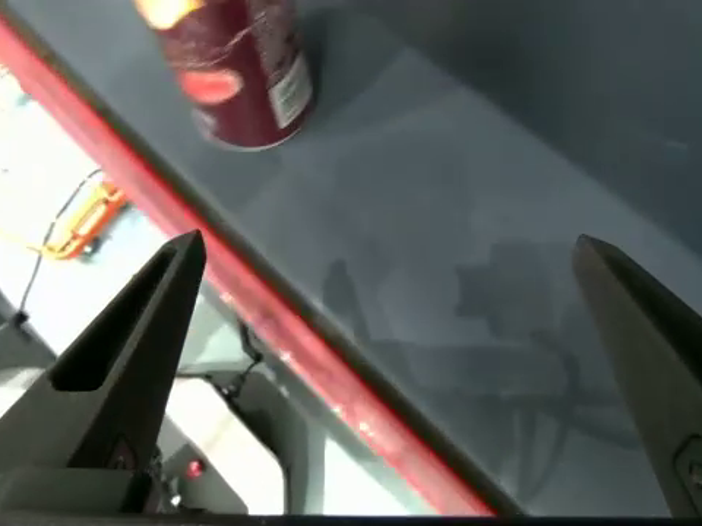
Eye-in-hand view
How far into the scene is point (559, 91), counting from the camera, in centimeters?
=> 26.4 cm
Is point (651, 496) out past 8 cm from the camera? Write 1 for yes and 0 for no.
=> 1
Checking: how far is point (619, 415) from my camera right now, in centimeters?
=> 21.2 cm
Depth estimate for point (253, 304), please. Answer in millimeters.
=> 252 mm
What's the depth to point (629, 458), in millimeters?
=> 207 mm
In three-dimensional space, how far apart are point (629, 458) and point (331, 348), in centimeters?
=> 14.2 cm
